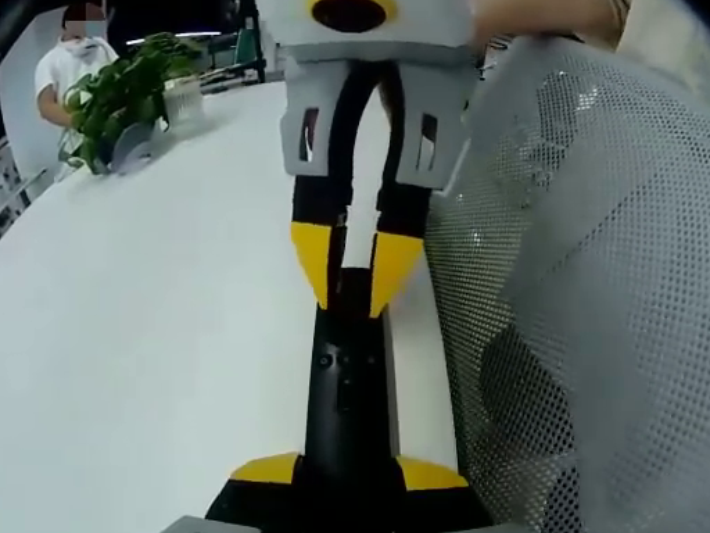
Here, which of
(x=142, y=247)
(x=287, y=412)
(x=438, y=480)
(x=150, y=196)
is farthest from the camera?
(x=150, y=196)

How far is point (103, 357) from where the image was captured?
14.7cm

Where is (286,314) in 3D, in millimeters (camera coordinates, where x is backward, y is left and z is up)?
(-179, 43, -29)

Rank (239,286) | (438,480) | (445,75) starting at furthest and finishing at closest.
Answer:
(239,286) > (445,75) > (438,480)

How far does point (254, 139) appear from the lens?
17.89 inches

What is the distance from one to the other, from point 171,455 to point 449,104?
0.723 ft

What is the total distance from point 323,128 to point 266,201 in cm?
17.1

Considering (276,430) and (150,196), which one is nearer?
(276,430)

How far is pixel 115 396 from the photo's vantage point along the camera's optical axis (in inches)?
5.01

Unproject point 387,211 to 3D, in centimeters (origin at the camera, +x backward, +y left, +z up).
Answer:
(-13.3, -1.5, 2.5)

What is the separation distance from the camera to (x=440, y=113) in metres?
0.118

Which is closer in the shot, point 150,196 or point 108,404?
point 108,404

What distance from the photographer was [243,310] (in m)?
0.181

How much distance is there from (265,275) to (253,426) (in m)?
0.109

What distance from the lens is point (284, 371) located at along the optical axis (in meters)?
0.150

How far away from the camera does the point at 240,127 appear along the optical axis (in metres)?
0.537

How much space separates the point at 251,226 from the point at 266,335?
0.394ft

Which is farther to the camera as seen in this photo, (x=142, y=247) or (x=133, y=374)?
(x=142, y=247)

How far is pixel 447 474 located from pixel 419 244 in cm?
9.7

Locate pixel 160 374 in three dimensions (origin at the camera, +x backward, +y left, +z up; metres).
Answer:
(-0.143, 0.121, -0.061)

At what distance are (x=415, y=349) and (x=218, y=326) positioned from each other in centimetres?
12.3

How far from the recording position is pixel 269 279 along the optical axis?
0.202 metres

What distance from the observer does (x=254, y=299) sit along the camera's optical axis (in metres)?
0.188
